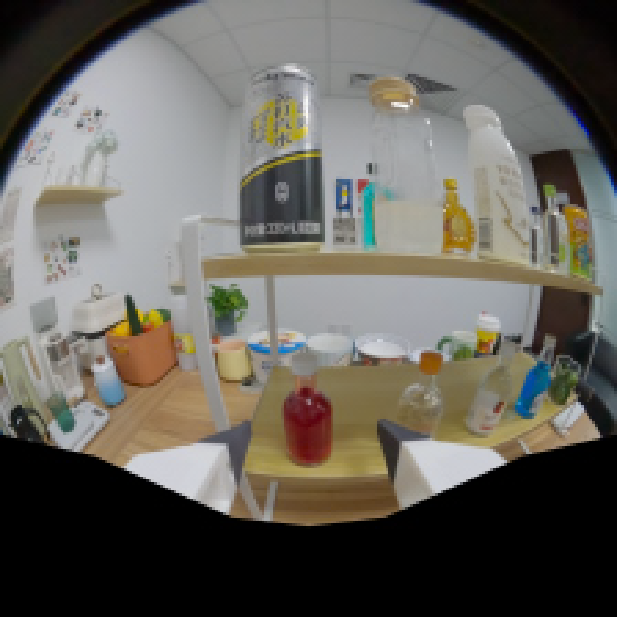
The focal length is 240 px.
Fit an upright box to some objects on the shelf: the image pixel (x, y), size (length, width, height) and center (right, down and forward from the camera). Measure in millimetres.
1. red liquid bottle: [307, 411]; [32, 18, 99]; [0, 84, 164] mm

